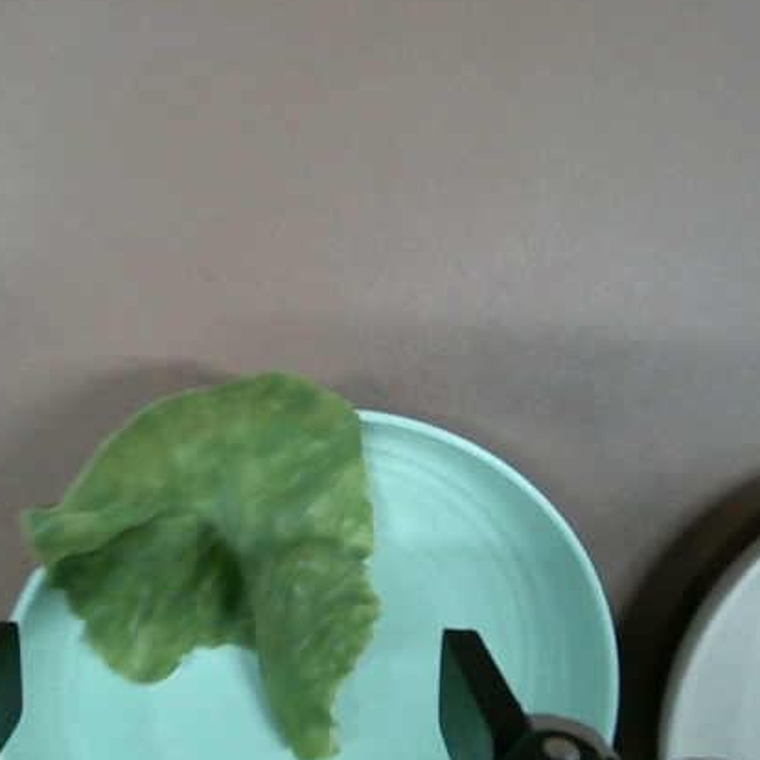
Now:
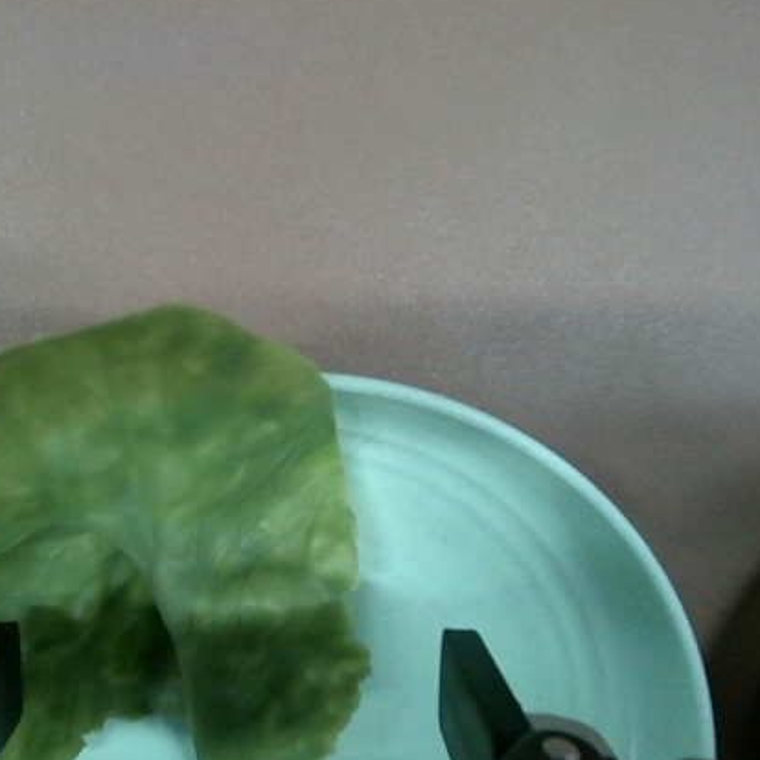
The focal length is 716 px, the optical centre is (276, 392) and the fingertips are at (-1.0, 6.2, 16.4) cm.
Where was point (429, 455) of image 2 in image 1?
[424, 465]
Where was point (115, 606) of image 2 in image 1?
[206, 564]
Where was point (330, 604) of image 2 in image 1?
[354, 566]
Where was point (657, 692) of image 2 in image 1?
[584, 640]
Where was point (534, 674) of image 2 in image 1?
[497, 624]
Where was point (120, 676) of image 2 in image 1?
[207, 614]
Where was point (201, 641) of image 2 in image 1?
[266, 589]
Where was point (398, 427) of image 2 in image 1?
[403, 446]
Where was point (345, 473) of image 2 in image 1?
[366, 476]
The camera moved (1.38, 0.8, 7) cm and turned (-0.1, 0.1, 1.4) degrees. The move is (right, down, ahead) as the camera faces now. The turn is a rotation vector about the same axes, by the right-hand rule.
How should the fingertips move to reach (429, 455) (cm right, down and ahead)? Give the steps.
Same point in image 1: (424, 465)
Lens distortion: small
With the camera's turn undone = (424, 465) rotated by (0.1, -0.1, -1.4) degrees = (424, 460)
Parallax in x = 424 − 429 = -5 px, too small to triangulate
Depth by eye ≈ 16.0 cm
Right of the camera = (x − centre x) × depth ÷ focal length = (429 − 276) × 16.0 ÷ 716 = 3.4 cm
Down from the camera = (y − centre y) × depth ÷ focal length = (455 − 392) × 16.0 ÷ 716 = 1.4 cm
Offset = (right, down, depth) − fingertips = (3.4, 1.4, 16.0) − (-1.0, 6.2, 16.4) = (4.4, -4.8, -0.4) cm
Would closing now pinch that exact spot? no
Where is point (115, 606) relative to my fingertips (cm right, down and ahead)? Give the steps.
Same point in image 1: (206, 564)
Lens distortion: small
With the camera's turn undone = (206, 564) rotated by (0.1, -0.1, -1.4) degrees = (209, 564)
Parallax in x = 209 − 115 = 94 px
Pixels from centre = 209 − 276 = -67 px
Depth = (focal length × move right − pixels from centre × move ahead) ÷ parallax = (716 × 1.38 − (-67) × 7) ÷ 94 = (988.08 − (-469)) ÷ 94 = 1457.08 ÷ 94 = 15.5 cm
Right of the camera = (x − centre x) × depth ÷ focal length = (115 − 276) × 15.5 ÷ 716 = -3.5 cm
Down from the camera = (y − centre y) × depth ÷ focal length = (606 − 392) × 15.5 ÷ 716 = 4.6 cm
Offset = (right, down, depth) − fingertips = (-3.5, 4.6, 15.5) − (-1.0, 6.2, 16.4) = (-2.5, -1.6, -0.9) cm
Would closing now pinch that exact spot? maybe
